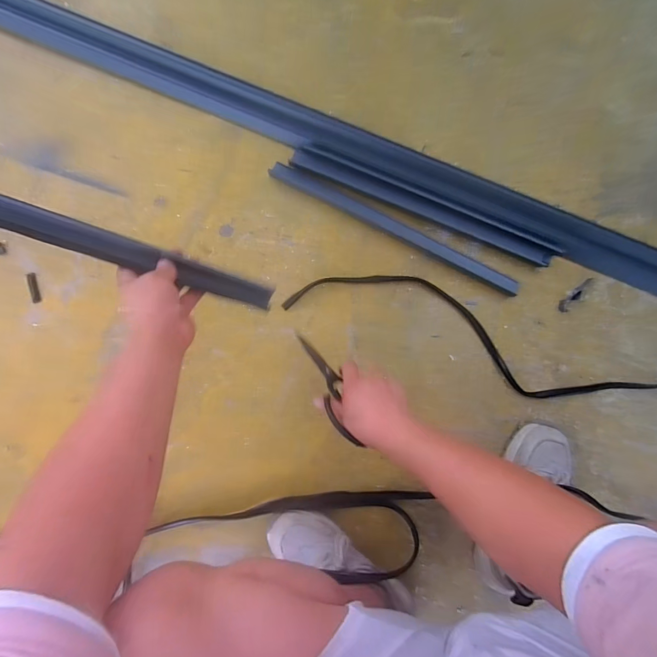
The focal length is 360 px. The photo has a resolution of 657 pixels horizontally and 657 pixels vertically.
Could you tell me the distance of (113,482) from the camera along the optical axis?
0.292 meters

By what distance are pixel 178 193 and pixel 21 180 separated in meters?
0.271

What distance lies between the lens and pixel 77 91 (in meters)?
0.625

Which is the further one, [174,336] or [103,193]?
[103,193]

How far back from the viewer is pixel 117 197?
626mm

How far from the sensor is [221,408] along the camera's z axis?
60.7 centimetres

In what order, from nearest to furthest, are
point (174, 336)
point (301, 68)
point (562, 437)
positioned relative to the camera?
point (174, 336)
point (562, 437)
point (301, 68)

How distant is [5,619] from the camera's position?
213mm

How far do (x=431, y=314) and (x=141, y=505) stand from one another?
483mm

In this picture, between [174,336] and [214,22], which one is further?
[214,22]

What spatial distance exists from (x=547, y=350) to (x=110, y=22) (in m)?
0.957

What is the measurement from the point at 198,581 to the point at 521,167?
2.486ft

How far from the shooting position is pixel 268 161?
618mm

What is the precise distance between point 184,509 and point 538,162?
851 millimetres

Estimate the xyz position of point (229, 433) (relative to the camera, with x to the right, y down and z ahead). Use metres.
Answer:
(-0.164, 0.174, 0.603)

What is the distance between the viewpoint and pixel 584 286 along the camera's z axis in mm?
619

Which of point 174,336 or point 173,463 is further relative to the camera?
point 173,463

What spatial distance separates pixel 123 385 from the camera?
1.056 ft

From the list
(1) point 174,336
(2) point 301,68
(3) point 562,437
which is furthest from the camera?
(2) point 301,68

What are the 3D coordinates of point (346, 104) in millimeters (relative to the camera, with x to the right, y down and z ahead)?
(32, -388, 632)

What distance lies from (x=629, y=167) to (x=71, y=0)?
3.333ft

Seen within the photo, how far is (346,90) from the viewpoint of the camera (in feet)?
2.073

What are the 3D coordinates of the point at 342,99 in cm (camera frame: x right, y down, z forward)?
(2.4, -39.8, 63.3)
